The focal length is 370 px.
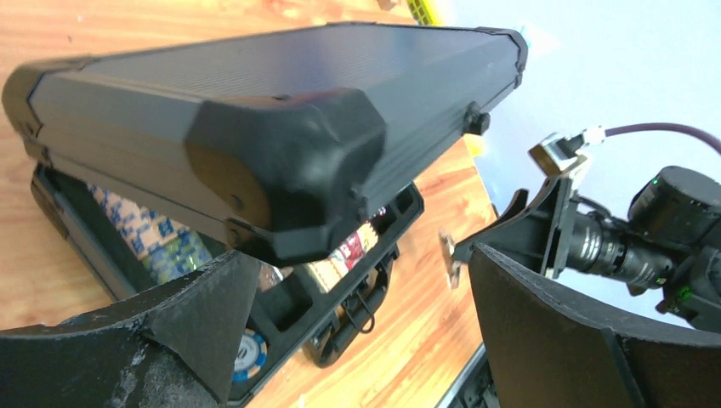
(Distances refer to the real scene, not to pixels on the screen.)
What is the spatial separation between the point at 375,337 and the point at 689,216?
0.320m

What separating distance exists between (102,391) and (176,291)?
3.2 cm

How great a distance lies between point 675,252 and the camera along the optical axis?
0.335m

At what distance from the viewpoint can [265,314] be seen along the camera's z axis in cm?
28.4

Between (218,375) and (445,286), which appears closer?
(218,375)

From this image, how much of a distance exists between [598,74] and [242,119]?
725mm

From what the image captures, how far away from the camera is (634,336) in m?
0.061

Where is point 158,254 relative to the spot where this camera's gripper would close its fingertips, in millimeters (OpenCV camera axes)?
(-132, 13, 83)

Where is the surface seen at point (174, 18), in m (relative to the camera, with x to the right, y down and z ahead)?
(-0.192, -0.189, 0.362)

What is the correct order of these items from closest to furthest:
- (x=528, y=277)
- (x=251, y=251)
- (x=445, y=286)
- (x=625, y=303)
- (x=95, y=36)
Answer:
(x=528, y=277)
(x=251, y=251)
(x=95, y=36)
(x=445, y=286)
(x=625, y=303)

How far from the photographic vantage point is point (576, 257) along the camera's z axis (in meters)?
0.348

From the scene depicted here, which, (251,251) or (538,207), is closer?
(251,251)

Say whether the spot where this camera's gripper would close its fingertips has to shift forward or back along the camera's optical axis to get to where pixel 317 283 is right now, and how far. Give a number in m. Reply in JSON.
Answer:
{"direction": "forward", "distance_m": 0.171}

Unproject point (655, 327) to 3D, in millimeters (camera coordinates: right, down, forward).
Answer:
(56, 24, 71)

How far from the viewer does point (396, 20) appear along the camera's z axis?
0.693 metres

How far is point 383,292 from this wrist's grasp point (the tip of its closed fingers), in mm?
284

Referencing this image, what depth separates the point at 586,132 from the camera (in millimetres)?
382

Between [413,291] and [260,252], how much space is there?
0.394 meters

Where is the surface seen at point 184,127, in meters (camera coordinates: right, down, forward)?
(-0.059, -0.026, 0.118)

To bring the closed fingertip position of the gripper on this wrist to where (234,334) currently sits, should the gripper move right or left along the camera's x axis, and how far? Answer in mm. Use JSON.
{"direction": "left", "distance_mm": 42}

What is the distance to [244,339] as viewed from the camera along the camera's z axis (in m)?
0.272

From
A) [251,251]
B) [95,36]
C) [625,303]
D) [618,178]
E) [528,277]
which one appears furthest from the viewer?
[625,303]

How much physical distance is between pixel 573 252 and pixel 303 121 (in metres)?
0.328

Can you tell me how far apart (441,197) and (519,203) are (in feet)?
0.699

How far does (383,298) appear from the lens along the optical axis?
0.427 meters

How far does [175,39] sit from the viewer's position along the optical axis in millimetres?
357

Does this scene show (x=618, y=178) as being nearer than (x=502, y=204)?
Yes
